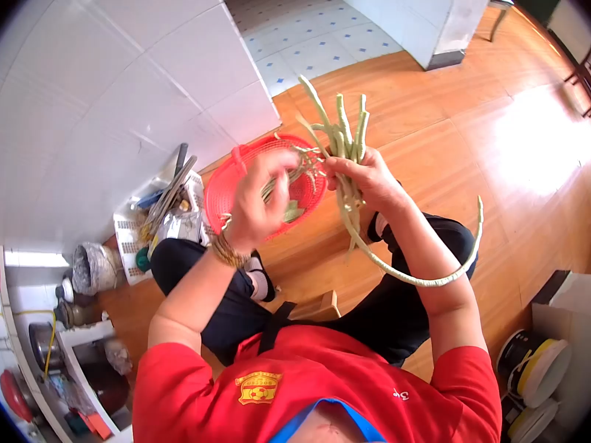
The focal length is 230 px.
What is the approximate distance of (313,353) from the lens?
0.28 metres

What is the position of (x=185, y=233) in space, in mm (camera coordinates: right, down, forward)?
(-364, 41, 692)

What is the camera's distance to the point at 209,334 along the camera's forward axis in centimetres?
42.6

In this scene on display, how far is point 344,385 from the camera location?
0.19m

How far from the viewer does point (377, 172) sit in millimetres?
285

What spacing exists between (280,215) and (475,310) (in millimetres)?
315

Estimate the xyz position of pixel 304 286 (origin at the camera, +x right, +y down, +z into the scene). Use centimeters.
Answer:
(3.2, 23.3, 79.5)

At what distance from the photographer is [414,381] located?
7.68 inches

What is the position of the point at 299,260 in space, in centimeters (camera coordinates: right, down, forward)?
(1.5, 13.9, 80.0)

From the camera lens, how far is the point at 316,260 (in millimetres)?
794

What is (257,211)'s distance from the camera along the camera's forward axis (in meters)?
0.26

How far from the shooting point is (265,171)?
25.1cm

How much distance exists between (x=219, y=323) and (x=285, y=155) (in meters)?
0.38

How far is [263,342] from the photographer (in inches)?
14.84
